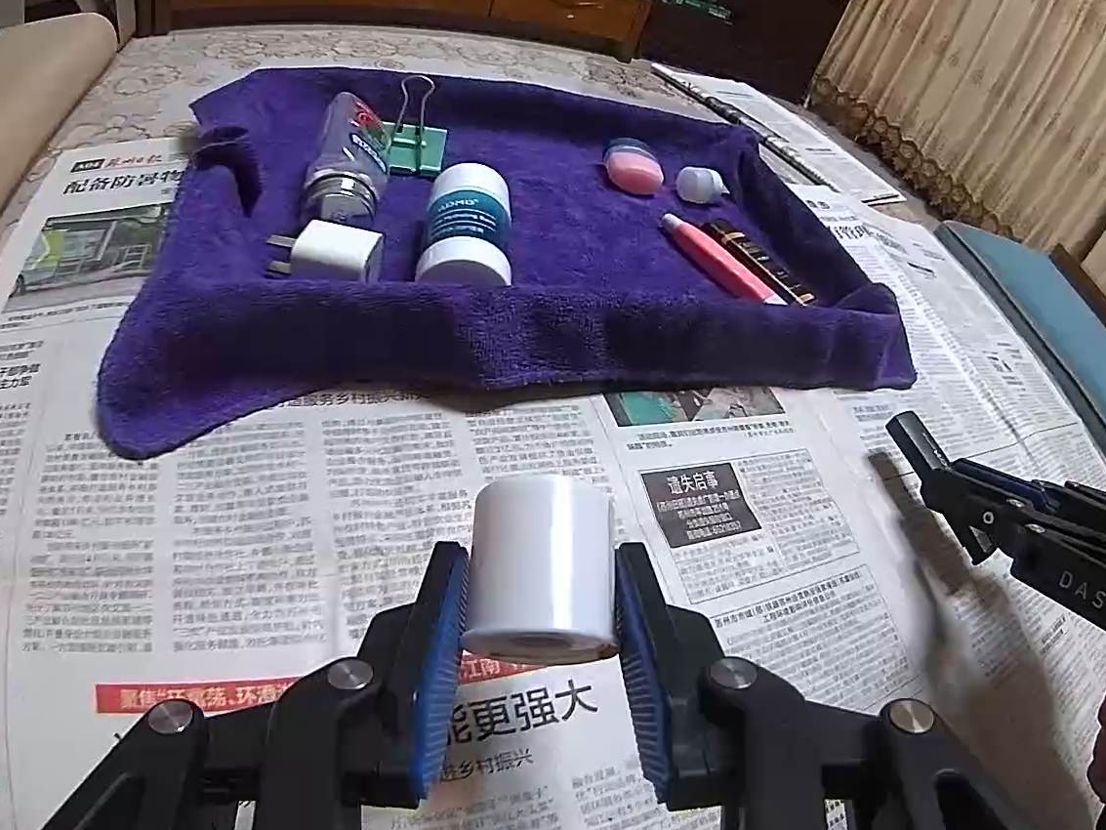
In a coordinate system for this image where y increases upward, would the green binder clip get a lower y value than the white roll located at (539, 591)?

no

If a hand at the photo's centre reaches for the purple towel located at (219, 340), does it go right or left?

left

